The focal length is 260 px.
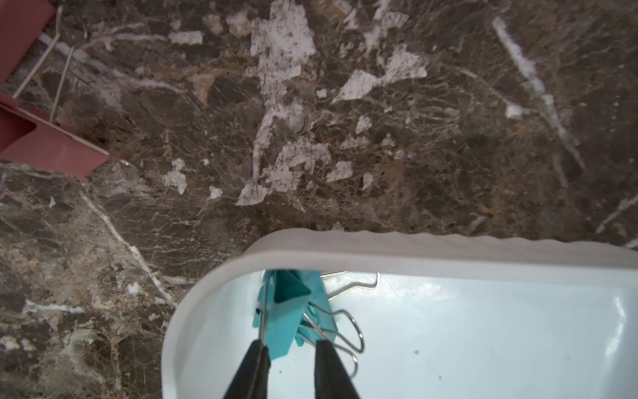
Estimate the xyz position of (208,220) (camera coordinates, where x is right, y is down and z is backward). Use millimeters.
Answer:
(-66, 12, -150)

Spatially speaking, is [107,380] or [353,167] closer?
[353,167]

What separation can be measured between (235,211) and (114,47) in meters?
0.105

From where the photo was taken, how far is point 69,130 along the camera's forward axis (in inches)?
5.42

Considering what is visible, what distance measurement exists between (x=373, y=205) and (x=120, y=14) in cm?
16.5

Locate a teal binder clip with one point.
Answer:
(286, 317)

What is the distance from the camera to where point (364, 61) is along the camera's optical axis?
0.451 ft

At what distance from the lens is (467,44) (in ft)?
0.453

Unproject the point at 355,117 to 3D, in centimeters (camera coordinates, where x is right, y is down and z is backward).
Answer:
(1.8, -4.0, -14.2)

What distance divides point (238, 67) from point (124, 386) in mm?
213

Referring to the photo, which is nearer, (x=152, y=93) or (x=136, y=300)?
(x=152, y=93)

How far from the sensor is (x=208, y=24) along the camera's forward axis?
131 millimetres

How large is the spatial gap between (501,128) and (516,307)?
0.311 ft

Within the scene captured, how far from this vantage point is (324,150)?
5.70 inches

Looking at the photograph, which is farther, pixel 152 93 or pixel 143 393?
pixel 143 393

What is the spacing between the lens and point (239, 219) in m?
0.150

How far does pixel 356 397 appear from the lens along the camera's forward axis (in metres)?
0.069

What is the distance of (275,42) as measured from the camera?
0.440 feet
